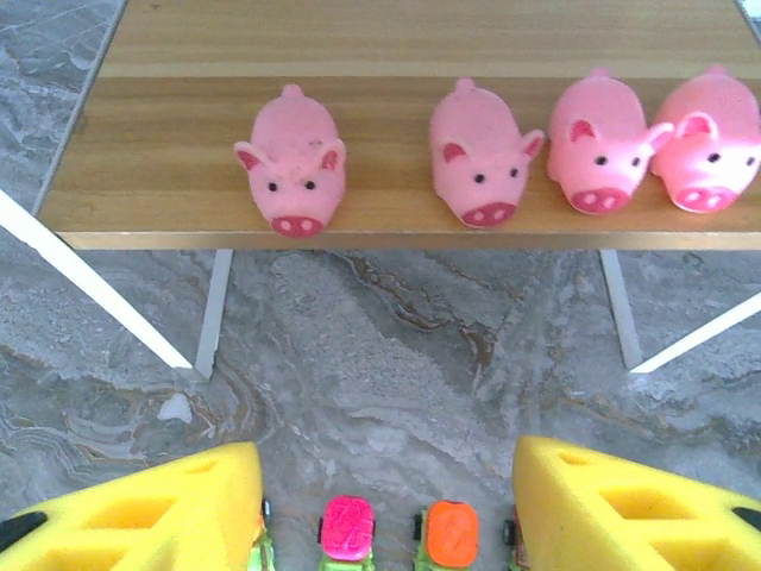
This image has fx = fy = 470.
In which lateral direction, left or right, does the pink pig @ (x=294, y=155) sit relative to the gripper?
Left.

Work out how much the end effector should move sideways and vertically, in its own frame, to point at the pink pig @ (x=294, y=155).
Left by 2.7 centimetres, up by 4.8 centimetres.

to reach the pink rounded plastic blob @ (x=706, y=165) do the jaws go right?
Yes.

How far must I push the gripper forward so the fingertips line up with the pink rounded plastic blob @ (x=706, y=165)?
~8.1 centimetres.

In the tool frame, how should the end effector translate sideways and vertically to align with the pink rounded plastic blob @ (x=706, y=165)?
Right by 10.4 centimetres, up by 4.4 centimetres.

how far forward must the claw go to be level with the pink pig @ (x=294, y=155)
~7.5 centimetres.

